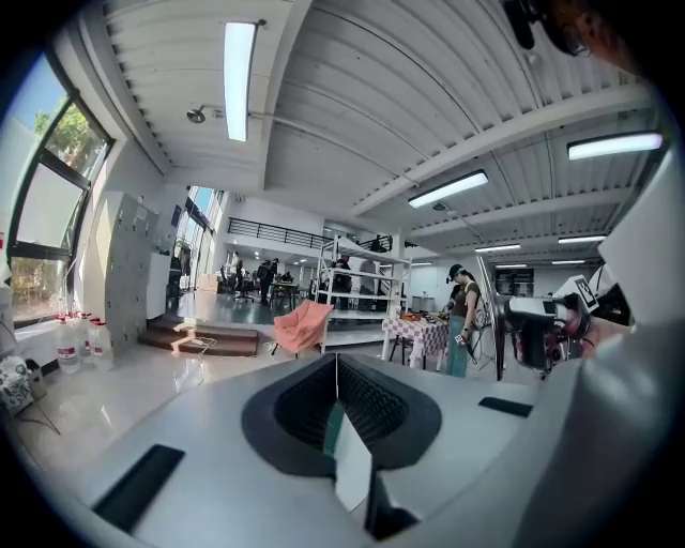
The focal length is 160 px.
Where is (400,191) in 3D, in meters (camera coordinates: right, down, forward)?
(0.944, -1.287, 2.223)

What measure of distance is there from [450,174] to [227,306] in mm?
5069

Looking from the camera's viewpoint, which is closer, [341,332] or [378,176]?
[378,176]

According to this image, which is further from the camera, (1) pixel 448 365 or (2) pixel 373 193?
(2) pixel 373 193

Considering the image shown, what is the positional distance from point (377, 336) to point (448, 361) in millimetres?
1636

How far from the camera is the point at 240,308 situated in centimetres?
347.6

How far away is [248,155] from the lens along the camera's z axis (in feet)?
6.089

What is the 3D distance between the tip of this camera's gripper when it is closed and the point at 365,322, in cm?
419.5

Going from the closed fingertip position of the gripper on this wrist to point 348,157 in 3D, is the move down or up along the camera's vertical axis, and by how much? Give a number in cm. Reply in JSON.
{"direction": "up", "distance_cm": 164.0}

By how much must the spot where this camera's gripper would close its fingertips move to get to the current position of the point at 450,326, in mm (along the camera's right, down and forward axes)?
(1337, 578, 1578)

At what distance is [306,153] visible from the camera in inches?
73.43

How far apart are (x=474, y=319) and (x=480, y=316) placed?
3.51 inches

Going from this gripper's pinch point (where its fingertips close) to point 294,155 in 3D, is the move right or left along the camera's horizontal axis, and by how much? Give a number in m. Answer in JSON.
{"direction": "left", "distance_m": 0.622}

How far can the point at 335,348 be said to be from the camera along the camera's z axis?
2751 mm

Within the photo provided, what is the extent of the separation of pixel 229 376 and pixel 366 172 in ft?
10.481

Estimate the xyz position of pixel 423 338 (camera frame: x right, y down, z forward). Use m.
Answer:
(0.988, 0.750, 1.701)

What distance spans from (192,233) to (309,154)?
4588 mm

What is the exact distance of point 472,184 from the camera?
57.80 inches

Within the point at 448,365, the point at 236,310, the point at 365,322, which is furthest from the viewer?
the point at 365,322

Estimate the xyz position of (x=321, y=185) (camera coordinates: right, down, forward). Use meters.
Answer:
(-0.311, -1.595, 2.660)

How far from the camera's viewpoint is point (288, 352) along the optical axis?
7.484ft

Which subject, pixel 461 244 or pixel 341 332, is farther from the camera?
pixel 461 244

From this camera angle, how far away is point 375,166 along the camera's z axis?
201.4cm

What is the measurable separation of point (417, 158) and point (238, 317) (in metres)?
3.915

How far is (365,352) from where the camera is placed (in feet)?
8.837

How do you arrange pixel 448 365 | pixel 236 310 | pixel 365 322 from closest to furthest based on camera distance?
pixel 448 365 < pixel 236 310 < pixel 365 322

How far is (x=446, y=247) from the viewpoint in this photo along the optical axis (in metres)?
4.883
